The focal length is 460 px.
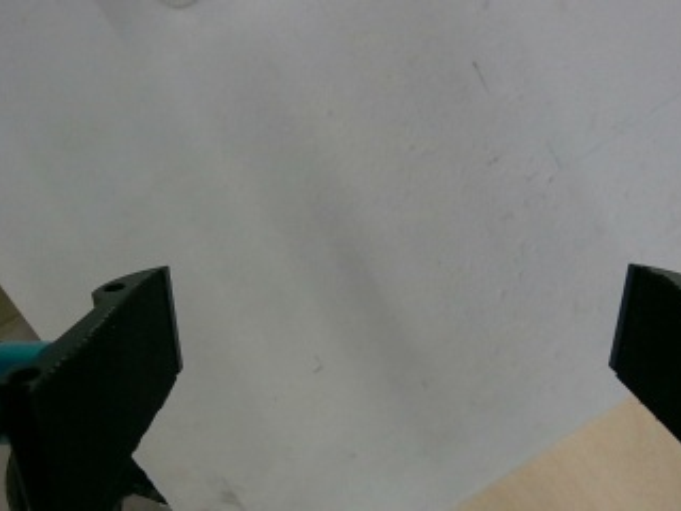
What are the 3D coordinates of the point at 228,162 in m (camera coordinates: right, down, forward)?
(-0.050, -0.042, 0.209)

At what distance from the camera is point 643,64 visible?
8.54 inches

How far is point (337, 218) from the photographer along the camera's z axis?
0.707 ft

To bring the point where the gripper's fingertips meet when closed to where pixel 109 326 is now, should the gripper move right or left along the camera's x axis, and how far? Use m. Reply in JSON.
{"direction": "left", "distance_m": 0.047}

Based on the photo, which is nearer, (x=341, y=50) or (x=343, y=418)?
(x=341, y=50)

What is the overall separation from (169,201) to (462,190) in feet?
0.45

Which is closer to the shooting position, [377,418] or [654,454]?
[377,418]

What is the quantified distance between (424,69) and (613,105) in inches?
3.68

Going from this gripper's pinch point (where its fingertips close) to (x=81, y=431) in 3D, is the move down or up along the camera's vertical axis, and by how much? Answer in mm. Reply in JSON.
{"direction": "down", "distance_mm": 19}

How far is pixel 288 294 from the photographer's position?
21.8cm

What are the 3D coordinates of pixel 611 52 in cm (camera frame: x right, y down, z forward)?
(12.8, -9.6, 21.5)

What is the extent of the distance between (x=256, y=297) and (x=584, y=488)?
21.6 centimetres

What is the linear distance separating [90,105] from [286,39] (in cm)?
9.1

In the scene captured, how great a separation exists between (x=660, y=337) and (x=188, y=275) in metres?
0.18

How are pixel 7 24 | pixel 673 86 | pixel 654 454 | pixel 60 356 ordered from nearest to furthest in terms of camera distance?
pixel 60 356
pixel 7 24
pixel 673 86
pixel 654 454

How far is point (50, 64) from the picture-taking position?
0.20 meters

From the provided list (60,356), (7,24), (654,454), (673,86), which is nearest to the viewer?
(60,356)

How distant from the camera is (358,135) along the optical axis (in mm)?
212

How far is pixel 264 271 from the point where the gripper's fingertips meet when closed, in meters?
0.11

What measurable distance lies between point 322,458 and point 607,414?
16.1cm

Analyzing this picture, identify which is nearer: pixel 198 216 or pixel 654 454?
pixel 198 216

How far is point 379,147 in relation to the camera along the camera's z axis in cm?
21.3

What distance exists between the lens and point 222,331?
0.715 ft

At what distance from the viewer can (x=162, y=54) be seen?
0.20 meters

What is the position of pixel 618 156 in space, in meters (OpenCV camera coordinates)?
(0.134, -0.048, 0.221)

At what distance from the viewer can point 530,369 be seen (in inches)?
9.09

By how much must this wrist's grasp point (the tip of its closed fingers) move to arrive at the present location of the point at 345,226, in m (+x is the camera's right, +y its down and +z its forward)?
(-0.007, -0.020, 0.104)
